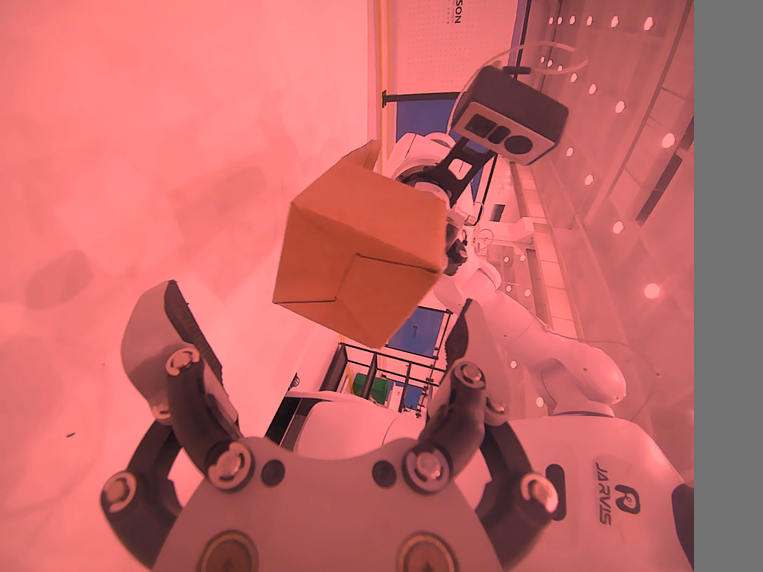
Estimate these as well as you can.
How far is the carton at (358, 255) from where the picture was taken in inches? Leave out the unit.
5.3
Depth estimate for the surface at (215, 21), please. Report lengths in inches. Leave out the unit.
6.8
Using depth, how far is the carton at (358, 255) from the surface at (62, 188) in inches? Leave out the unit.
5.9
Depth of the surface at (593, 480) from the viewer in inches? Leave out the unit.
11.5
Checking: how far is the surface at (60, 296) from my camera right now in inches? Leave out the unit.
4.9
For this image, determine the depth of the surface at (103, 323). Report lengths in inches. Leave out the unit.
5.9
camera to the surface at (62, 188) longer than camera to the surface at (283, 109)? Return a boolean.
False
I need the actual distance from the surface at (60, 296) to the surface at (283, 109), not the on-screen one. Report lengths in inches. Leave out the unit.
10.1
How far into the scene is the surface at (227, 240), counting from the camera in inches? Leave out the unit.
9.2
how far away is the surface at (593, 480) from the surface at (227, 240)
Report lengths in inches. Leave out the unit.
20.3
